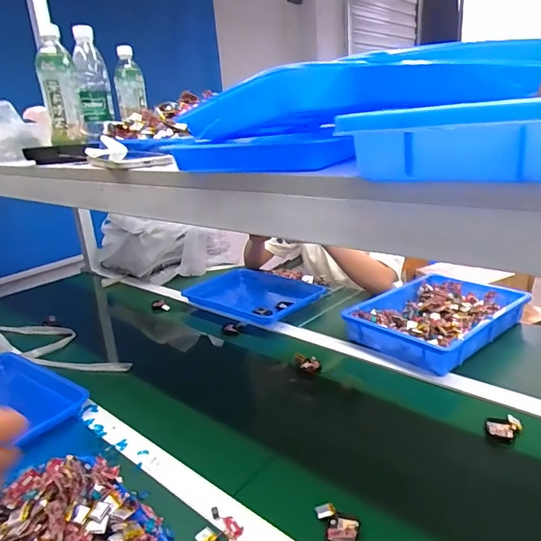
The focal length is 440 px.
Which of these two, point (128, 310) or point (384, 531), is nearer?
point (384, 531)

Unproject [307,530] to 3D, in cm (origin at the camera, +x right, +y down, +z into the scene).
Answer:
(4.2, 30.0, 50.9)

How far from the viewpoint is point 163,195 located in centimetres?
48.0

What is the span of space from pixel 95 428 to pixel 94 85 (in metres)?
0.592

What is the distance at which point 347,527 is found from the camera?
50.5 cm

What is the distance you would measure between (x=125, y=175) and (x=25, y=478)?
348 mm

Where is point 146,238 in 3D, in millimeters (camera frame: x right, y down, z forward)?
(-356, -92, 1273)

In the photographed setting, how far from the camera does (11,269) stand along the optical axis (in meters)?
1.894

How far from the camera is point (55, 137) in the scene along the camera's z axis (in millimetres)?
736

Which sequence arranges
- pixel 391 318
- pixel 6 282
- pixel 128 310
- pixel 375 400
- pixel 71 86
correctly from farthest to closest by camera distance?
pixel 6 282
pixel 128 310
pixel 375 400
pixel 391 318
pixel 71 86

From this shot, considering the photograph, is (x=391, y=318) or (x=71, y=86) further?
(x=391, y=318)

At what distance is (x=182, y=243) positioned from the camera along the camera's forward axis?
132.4 cm

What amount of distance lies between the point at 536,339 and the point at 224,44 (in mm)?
2118

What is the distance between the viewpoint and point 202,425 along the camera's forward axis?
97.8 cm

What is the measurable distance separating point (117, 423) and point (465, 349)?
2.036ft

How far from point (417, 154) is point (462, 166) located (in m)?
0.027

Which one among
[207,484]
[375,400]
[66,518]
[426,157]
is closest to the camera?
[426,157]

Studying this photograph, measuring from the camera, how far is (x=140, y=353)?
1.521 metres

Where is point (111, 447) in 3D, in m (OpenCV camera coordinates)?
(-0.241, 0.269, 0.670)

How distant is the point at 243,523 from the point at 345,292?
0.735 meters

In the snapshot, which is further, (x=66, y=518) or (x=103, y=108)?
(x=103, y=108)

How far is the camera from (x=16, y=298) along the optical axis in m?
1.403

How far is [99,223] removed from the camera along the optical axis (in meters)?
1.449
